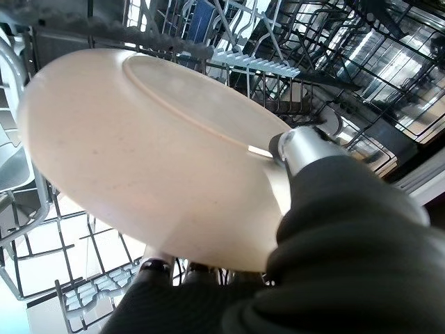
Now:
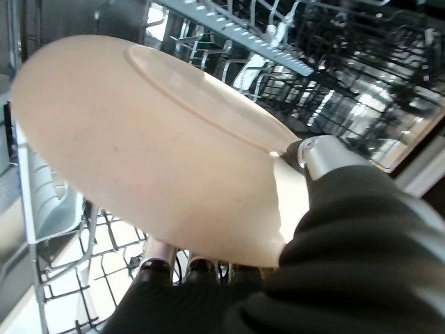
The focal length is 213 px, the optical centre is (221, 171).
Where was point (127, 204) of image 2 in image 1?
moved
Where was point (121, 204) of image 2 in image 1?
moved
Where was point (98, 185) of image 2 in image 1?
moved
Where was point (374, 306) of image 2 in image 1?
on the gripper
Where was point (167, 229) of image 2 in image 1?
moved
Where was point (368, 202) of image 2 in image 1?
on the gripper
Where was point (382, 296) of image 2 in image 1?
on the gripper
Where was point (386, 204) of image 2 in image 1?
on the gripper
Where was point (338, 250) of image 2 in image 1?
on the gripper
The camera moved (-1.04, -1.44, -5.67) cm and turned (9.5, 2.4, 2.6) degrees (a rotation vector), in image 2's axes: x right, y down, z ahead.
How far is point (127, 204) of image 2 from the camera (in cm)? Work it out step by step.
In image 1: it moved, so can't triangulate
Depth by eye ~ 7.2 cm
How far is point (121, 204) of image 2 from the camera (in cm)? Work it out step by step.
In image 1: it moved, so can't triangulate
Depth by eye ~ 7.2 cm
